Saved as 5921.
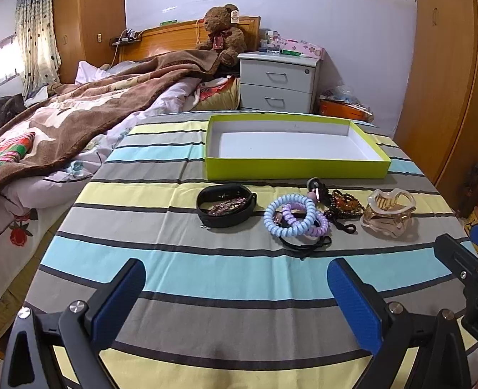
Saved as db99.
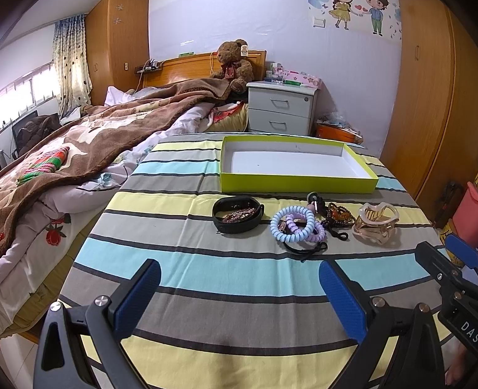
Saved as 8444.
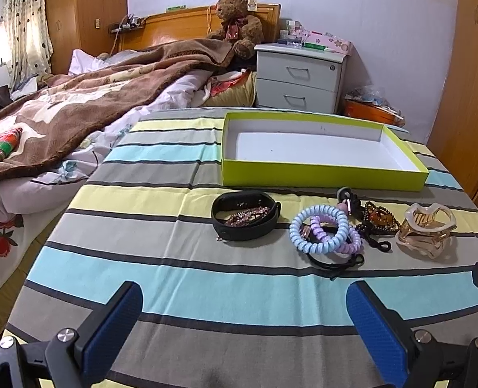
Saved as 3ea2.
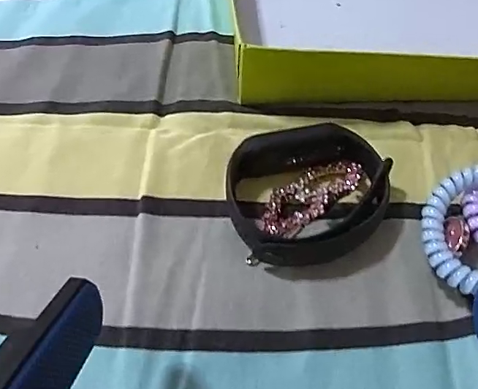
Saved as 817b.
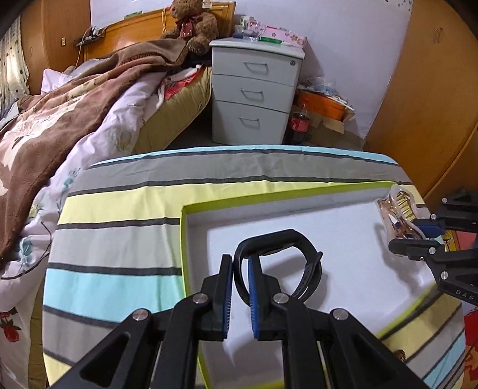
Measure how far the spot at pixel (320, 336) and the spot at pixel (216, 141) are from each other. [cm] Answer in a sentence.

Measured in 3D, the distance from the spot at pixel (320, 336) to the spot at pixel (216, 141) is 109.1 cm.

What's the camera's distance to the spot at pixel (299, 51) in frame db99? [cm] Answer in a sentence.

Seen from the camera, the spot at pixel (299, 51) in frame db99 lies at a depth of 112.2 cm.

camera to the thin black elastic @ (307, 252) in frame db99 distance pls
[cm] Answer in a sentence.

From where the picture was taken, the thin black elastic @ (307, 252) in frame db99 is about 19.8 cm away.

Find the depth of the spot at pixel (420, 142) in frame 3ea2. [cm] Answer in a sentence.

The spot at pixel (420, 142) in frame 3ea2 appears at a camera distance of 19.5 cm.

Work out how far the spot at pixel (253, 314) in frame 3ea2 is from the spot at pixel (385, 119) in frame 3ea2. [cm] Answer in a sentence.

Measured point to point, the spot at pixel (253, 314) in frame 3ea2 and the spot at pixel (385, 119) in frame 3ea2 are 11.1 cm apart.

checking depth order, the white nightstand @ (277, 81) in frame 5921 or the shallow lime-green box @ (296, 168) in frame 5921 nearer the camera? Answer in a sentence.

Of the white nightstand @ (277, 81) in frame 5921 and the shallow lime-green box @ (296, 168) in frame 5921, nearest the camera position is the shallow lime-green box.

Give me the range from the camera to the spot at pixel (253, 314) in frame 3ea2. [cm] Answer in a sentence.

Seen from the camera, the spot at pixel (253, 314) in frame 3ea2 lies at a depth of 15.3 cm.

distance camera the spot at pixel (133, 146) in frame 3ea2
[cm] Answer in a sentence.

Measured from the camera, the spot at pixel (133, 146) in frame 3ea2 is 19.0 cm away.

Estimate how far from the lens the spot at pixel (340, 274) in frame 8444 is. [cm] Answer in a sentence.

The range from the camera to the spot at pixel (340, 274) in frame 8444 is 18.7 cm.

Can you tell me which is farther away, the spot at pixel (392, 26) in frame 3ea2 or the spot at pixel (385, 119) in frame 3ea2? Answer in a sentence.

Between the spot at pixel (392, 26) in frame 3ea2 and the spot at pixel (385, 119) in frame 3ea2, the more distant from the lens is the spot at pixel (392, 26) in frame 3ea2.

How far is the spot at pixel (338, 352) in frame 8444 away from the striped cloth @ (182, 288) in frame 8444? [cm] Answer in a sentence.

From the spot at pixel (338, 352) in frame 8444 to the striped cloth @ (182, 288) in frame 8444 it is 12.6 cm.

